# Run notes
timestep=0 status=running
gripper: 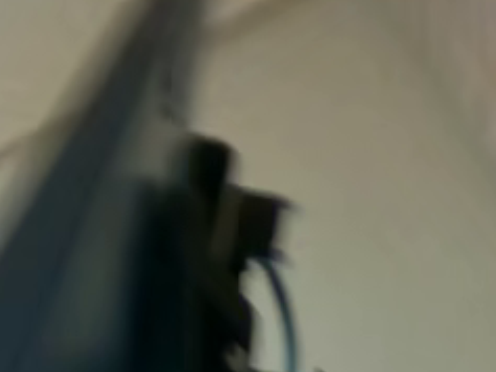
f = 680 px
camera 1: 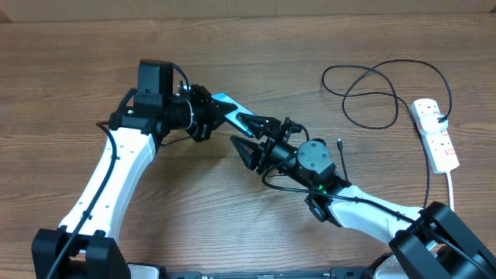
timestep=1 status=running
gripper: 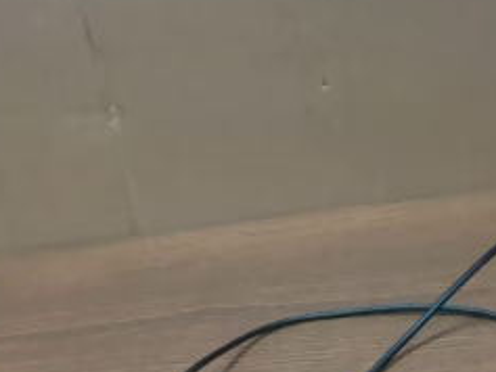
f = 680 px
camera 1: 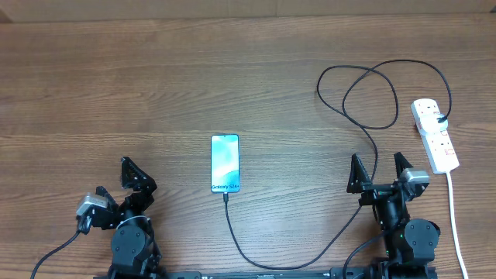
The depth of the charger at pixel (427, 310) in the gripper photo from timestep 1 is 43.4 centimeters.
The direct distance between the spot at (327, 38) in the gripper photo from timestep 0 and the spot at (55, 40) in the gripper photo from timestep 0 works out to 34.7 centimeters.
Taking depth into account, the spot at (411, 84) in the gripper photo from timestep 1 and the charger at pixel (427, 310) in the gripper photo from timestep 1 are 22.5 centimeters apart.
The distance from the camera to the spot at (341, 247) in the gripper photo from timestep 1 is 54.9 centimeters.
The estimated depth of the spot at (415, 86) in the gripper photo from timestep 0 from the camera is 86.0 centimeters.
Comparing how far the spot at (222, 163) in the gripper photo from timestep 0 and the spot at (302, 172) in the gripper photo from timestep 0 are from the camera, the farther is the spot at (302, 172) in the gripper photo from timestep 0.
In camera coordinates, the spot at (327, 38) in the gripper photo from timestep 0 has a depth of 90.4 centimeters.
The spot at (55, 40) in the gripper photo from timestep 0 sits 77.1 centimeters from the camera.
